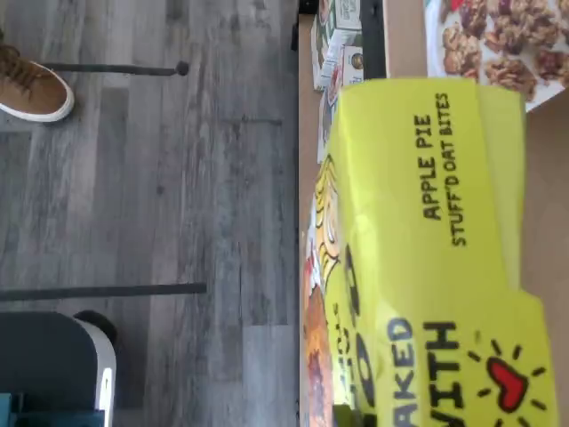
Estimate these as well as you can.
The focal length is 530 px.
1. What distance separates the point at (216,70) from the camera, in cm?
~114.9 cm.
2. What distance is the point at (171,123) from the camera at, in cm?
~110.8 cm.
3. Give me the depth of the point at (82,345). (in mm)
~656 mm.
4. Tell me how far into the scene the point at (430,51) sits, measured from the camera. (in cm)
~32.7 cm.
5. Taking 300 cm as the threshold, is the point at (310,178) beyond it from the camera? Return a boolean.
False
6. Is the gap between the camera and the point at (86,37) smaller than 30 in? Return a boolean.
False
